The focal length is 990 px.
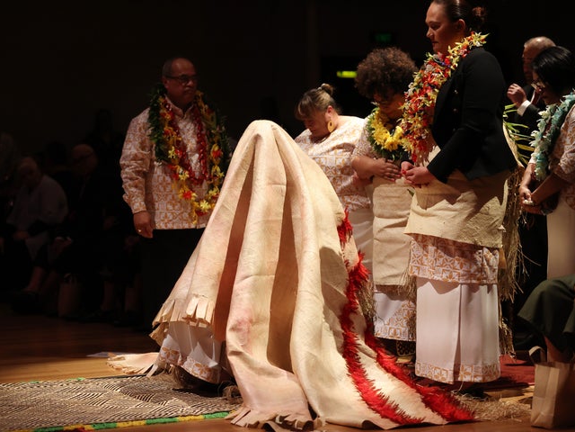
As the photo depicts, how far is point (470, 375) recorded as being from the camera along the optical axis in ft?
13.6

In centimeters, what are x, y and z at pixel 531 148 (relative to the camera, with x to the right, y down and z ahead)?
(122, -34, 499)

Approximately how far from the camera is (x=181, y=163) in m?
5.69

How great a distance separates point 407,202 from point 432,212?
84 cm

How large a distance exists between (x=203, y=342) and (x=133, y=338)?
193cm

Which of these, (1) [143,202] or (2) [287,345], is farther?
(1) [143,202]

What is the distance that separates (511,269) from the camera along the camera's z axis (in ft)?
15.5

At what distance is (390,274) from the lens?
16.7 ft

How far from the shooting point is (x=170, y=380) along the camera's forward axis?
4675mm

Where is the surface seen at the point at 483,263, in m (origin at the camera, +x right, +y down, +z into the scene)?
(0.82, 0.20, 4.17)

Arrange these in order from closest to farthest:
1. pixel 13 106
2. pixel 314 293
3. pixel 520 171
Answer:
pixel 314 293
pixel 520 171
pixel 13 106

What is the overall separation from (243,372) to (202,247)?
0.64 meters

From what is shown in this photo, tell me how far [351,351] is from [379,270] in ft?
3.38

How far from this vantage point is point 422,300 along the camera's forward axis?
4.30m

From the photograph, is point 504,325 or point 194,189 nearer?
point 504,325

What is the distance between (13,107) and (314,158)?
5808 millimetres

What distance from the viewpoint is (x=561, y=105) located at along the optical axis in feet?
15.4

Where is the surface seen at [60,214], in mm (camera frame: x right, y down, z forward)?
(-1890, -11, 8266)

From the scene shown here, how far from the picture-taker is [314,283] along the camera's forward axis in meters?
4.08

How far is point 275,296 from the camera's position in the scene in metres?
4.26

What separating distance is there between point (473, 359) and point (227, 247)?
1.14 meters

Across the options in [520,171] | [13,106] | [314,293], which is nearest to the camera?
[314,293]
